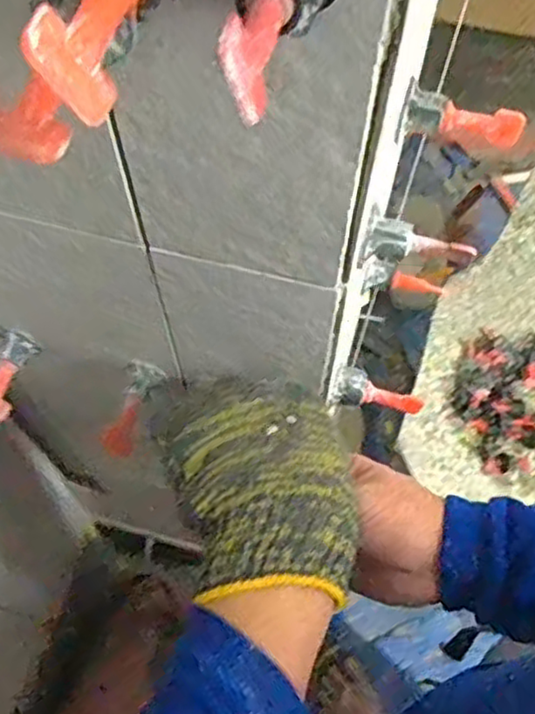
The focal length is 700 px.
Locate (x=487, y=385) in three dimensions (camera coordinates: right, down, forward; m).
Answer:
(0.341, 0.046, 1.093)

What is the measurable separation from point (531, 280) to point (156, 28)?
1033 millimetres

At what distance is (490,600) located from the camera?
389 millimetres

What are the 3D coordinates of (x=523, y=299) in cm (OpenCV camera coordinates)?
(41.9, -9.2, 116.5)

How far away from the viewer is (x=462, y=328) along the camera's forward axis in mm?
1190

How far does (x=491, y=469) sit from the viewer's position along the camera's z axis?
3.514 feet

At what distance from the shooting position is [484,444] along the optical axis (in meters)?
1.09

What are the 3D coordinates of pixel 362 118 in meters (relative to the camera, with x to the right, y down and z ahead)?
(0.030, -0.075, 0.226)

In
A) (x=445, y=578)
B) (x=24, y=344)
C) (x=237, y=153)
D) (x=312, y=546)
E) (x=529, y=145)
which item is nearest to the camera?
(x=237, y=153)

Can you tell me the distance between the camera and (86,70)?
170 millimetres

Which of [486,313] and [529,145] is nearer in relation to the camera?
[486,313]

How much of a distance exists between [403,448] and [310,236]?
0.83 m

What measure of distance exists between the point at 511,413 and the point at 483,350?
0.11m

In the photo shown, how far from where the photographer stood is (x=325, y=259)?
0.30 meters

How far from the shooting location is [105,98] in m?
0.17

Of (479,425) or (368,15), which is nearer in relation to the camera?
(368,15)

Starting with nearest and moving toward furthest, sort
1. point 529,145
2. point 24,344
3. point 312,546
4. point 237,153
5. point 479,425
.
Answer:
1. point 237,153
2. point 312,546
3. point 24,344
4. point 479,425
5. point 529,145

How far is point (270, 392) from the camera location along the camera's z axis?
0.36 metres

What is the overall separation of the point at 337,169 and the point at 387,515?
0.22 m

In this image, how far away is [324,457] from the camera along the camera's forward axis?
34.6 centimetres

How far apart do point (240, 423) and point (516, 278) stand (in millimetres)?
915

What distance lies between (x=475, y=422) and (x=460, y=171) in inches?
35.83

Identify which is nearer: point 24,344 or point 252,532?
point 252,532
